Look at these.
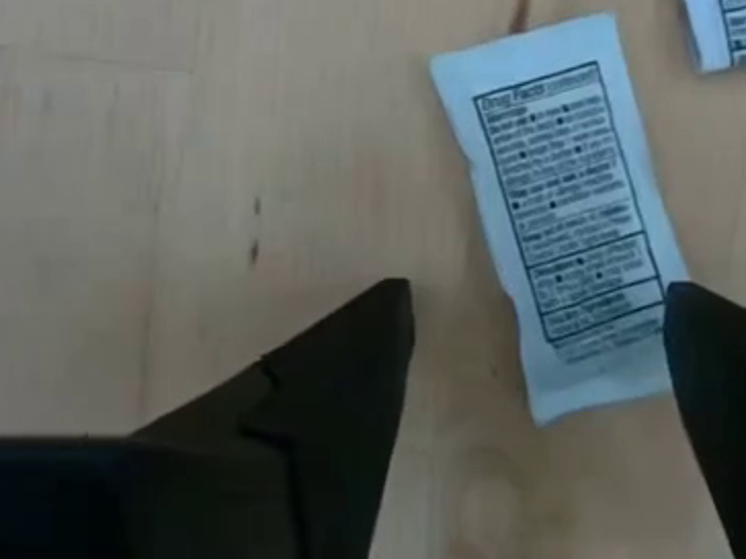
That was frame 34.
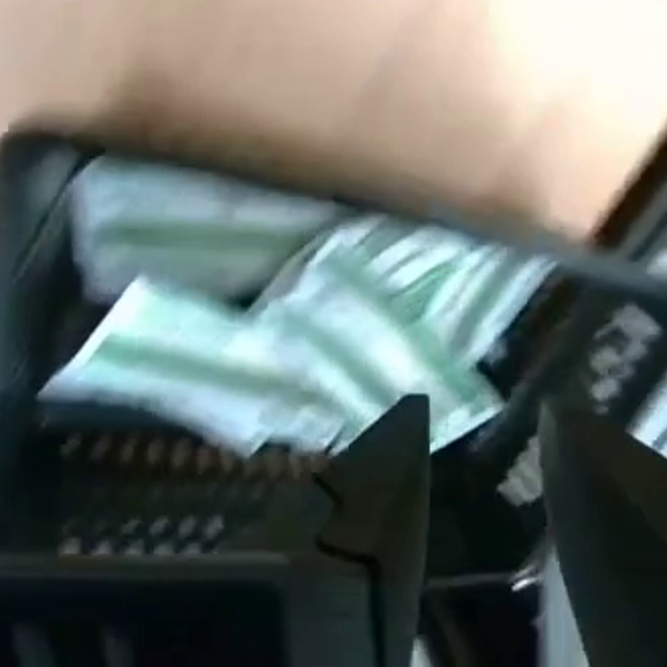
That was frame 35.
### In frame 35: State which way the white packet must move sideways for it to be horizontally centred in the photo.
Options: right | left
right

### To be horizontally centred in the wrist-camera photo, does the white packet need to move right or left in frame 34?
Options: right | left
left

